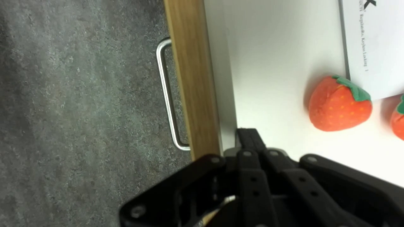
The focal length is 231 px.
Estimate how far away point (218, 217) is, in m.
0.087
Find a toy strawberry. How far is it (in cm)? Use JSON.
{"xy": [339, 103], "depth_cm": 20.7}
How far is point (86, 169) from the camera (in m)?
1.184
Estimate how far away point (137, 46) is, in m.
0.968
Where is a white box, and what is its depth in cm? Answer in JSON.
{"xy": [375, 40], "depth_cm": 22.0}
